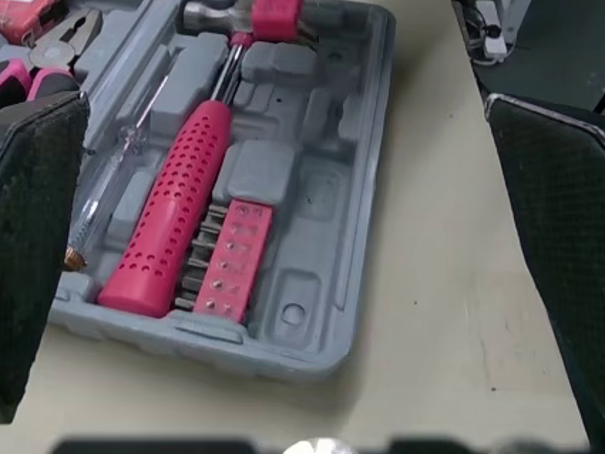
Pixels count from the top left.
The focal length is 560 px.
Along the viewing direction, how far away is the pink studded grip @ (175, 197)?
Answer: 20.6 cm
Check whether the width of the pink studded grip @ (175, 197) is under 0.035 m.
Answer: yes
